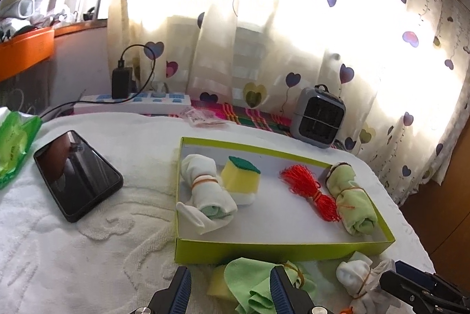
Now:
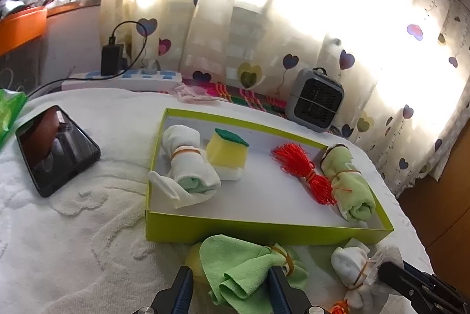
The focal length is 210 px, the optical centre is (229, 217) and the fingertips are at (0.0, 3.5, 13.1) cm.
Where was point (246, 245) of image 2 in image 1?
[263, 265]
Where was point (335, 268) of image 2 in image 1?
[340, 280]
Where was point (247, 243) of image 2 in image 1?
[264, 263]
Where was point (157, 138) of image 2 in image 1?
[177, 167]
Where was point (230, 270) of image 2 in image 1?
[254, 287]
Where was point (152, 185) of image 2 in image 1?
[180, 215]
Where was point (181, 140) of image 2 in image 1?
[200, 170]
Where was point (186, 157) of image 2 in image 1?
[206, 187]
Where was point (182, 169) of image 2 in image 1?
[204, 198]
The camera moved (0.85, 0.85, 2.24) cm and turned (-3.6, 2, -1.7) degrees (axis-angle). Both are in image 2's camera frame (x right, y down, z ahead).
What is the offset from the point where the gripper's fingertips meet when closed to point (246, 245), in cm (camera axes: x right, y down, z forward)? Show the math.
Same point in image 1: (263, 265)
Lens distortion: small
Corrected for the turn = (263, 265) rotated by (3.6, -2, 1.7) degrees = (254, 252)
Parallax in x = 254 − 246 = 8 px, too small to triangulate
Depth by eye ≈ 12.9 cm
Right of the camera = (x − centre x) × depth / focal length = (246 − 229) × 12.9 / 210 = 1.0 cm
Down from the camera = (y − centre y) × depth / focal length = (245 − 217) × 12.9 / 210 = 1.7 cm
From the fingertips = (right, down, depth) − fingertips = (1.0, 1.7, 12.9) − (0.0, 3.5, 13.1) = (1.0, -1.8, -0.2) cm
Between the fingers? maybe
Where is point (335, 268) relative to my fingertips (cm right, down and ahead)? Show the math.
Same point in image 1: (340, 280)
Lens distortion: too large to triangulate
Depth by eye ≈ 16.4 cm
Right of the camera ≈ 9.3 cm
Down from the camera ≈ 4.4 cm
From the fingertips = (right, down, depth) − fingertips = (9.3, 4.4, 16.4) − (0.0, 3.5, 13.1) = (9.3, 0.9, 3.3) cm
Between the fingers? no
